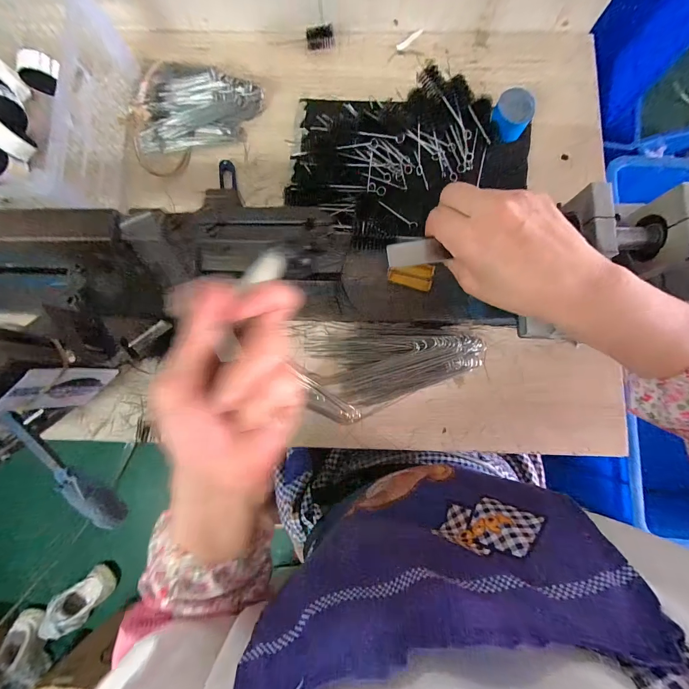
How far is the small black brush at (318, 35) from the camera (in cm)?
46.2
